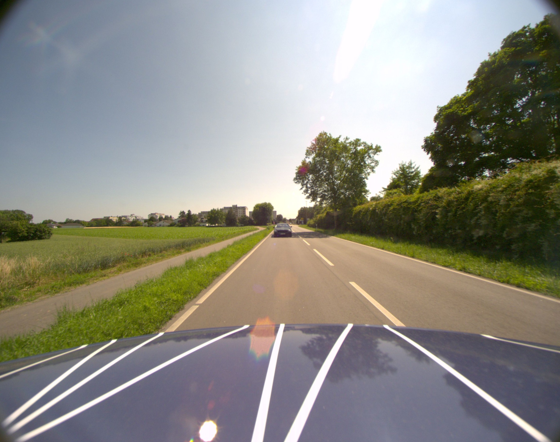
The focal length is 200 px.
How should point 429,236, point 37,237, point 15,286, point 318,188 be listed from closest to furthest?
point 15,286, point 429,236, point 318,188, point 37,237

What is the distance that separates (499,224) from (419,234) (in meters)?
4.40

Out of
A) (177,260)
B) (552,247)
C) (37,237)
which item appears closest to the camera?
(552,247)

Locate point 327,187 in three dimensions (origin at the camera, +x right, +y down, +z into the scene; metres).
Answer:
(7.09, -5.00, 30.06)

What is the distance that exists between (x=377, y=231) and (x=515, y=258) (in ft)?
32.1

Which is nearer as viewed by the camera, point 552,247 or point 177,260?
point 552,247

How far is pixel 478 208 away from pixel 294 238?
13.2 meters

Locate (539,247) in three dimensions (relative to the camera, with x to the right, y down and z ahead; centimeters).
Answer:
(758, 77, 575)

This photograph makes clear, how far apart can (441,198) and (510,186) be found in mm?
2940

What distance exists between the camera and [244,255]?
9979 mm

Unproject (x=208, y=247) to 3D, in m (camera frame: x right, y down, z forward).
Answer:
(-6.95, 2.56, 19.64)

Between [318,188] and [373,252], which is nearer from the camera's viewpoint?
[373,252]

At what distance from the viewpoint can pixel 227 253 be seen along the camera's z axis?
10.2 meters

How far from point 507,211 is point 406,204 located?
5.85m

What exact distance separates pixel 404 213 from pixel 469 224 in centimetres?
444

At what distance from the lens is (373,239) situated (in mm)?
14156

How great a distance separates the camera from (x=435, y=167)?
1540 centimetres

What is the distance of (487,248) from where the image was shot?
752cm

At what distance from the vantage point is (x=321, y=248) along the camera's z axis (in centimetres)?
1224

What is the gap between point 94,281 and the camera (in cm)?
860

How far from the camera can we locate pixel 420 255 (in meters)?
8.28

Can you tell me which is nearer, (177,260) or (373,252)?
(373,252)

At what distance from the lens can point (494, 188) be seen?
7105mm
